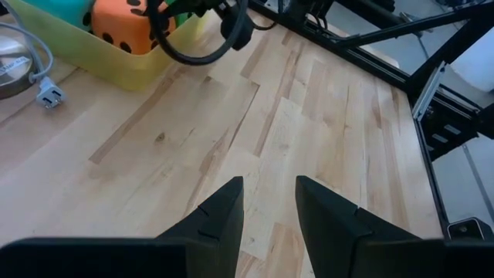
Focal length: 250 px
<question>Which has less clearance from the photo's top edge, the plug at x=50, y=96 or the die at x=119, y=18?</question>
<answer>the die</answer>
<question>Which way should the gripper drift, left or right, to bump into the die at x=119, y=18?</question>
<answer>left</answer>
